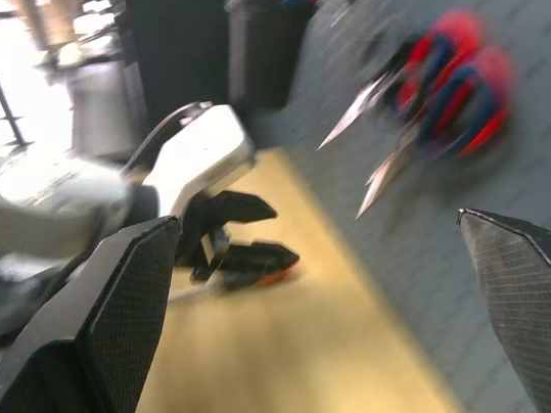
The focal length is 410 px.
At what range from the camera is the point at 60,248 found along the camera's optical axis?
0.802ft

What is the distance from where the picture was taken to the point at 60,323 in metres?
0.06

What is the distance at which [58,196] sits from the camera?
234 mm

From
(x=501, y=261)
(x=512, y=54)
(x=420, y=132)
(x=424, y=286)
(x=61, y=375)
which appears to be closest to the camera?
(x=61, y=375)

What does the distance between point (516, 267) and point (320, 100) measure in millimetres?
404

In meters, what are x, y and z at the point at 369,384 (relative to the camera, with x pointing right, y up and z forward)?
(0.084, -0.160, 0.365)

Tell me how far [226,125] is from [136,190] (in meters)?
0.07

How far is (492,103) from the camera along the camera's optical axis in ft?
0.77

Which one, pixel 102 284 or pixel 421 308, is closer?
pixel 102 284

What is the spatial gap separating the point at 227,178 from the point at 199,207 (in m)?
0.03

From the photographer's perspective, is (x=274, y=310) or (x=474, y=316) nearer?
(x=474, y=316)

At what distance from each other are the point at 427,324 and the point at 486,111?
20.6 cm

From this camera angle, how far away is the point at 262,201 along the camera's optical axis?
1.187 feet

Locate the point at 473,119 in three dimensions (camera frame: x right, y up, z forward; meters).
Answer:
(0.125, 0.055, 0.250)

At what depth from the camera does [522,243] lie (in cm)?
7.9

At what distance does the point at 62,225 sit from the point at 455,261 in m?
0.27

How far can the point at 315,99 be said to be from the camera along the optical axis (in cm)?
47.7

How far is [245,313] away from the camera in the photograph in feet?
1.38

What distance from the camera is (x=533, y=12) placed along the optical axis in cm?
20.8

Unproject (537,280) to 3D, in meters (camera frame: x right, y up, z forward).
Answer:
(0.049, -0.014, 0.074)

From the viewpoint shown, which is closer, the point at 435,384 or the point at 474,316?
the point at 474,316

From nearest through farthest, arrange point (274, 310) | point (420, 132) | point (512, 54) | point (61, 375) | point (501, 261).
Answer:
1. point (61, 375)
2. point (501, 261)
3. point (512, 54)
4. point (420, 132)
5. point (274, 310)

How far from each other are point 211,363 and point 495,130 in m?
0.31
